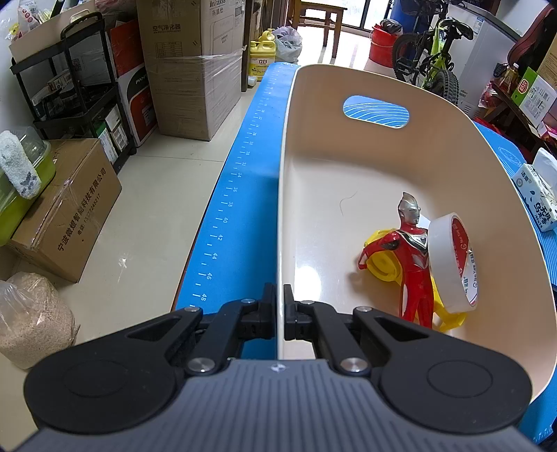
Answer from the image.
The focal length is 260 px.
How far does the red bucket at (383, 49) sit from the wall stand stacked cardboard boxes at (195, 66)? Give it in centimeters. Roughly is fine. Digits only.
168
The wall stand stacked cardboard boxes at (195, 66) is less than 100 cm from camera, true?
yes
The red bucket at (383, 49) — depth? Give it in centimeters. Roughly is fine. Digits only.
159
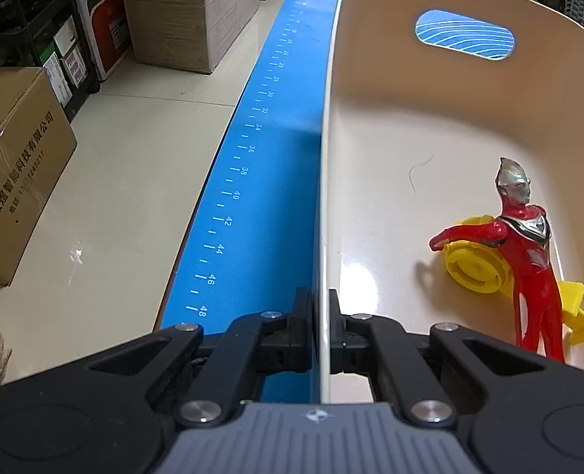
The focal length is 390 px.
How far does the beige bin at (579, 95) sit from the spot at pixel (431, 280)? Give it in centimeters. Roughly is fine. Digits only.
18
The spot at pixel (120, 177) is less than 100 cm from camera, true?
yes
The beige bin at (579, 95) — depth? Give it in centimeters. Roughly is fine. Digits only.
22
